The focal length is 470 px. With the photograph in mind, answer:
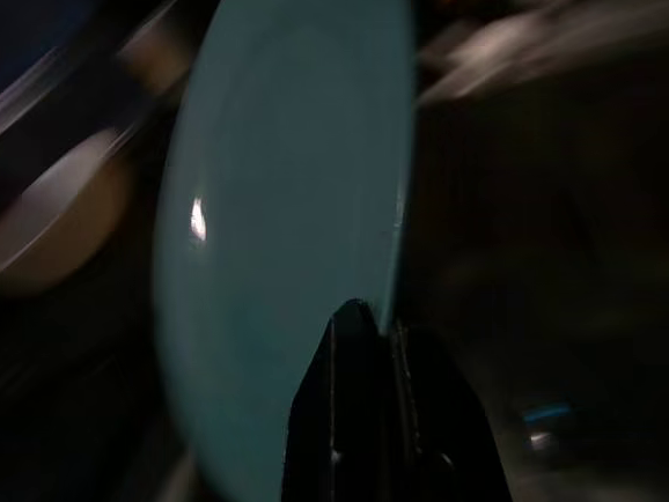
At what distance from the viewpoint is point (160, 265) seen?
241 mm

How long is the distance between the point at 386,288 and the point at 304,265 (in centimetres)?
5.5

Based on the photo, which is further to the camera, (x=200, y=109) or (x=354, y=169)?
(x=200, y=109)

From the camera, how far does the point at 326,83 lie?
14.8 cm

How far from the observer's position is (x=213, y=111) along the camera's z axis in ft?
0.698

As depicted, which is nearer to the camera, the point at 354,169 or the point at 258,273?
the point at 354,169

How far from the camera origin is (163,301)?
0.235 m

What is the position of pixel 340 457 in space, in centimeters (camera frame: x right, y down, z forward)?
(0.1, 3.0, 6.7)

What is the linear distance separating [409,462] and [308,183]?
4.11 inches

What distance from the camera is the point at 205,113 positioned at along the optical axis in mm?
217

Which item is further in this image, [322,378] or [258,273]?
[258,273]

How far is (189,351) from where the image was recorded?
0.213 m

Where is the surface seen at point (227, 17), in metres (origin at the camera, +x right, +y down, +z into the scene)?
(-0.045, -0.097, 0.194)

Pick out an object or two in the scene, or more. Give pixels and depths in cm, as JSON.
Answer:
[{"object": "plate", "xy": [292, 226], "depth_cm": 16.3}]

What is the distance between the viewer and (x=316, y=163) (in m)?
0.151

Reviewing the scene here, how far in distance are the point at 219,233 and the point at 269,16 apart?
92mm

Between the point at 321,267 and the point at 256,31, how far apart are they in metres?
0.103

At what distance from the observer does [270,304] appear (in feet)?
0.567
